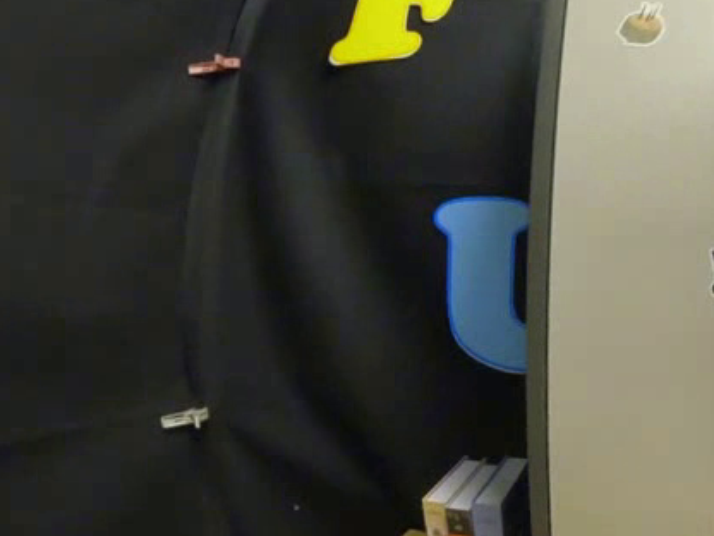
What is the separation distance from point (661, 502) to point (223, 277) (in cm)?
87.2

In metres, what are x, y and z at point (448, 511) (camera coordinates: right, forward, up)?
(0.083, 0.578, -0.314)

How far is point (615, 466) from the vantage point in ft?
1.278

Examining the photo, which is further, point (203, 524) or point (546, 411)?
point (203, 524)

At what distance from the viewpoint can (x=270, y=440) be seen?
3.443ft

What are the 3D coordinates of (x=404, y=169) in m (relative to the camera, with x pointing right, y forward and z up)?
(0.072, 0.924, 0.186)

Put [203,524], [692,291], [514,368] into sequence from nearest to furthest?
1. [692,291]
2. [514,368]
3. [203,524]

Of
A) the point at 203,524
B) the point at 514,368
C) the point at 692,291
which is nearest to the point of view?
the point at 692,291

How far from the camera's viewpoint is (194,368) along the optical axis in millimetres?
1055

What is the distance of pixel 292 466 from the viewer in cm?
104.6

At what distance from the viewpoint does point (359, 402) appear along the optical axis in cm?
98.1

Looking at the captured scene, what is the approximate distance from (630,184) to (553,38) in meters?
0.165

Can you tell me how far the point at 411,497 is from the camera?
0.946m

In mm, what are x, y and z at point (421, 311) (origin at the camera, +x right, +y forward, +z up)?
(108, 912, -82)

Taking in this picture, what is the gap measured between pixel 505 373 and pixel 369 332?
0.826 feet

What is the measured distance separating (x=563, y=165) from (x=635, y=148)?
0.060 m

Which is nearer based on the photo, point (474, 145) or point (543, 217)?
point (543, 217)

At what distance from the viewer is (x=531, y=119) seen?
0.807 m

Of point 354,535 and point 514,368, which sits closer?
point 514,368

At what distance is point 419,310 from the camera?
914mm

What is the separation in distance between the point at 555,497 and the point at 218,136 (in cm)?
92.8

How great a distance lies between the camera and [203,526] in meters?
1.010

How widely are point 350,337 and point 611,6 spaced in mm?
737
